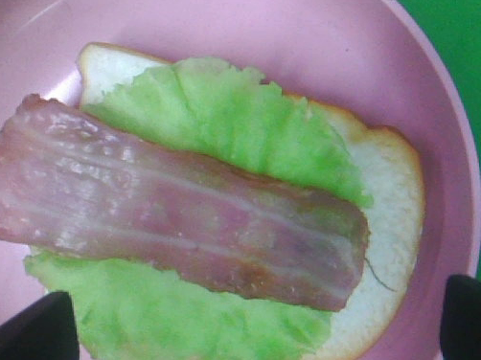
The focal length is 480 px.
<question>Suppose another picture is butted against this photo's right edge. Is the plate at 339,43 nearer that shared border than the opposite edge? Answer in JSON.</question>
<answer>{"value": "yes"}</answer>
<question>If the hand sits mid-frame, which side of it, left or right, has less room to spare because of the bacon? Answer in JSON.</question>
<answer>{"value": "left"}</answer>
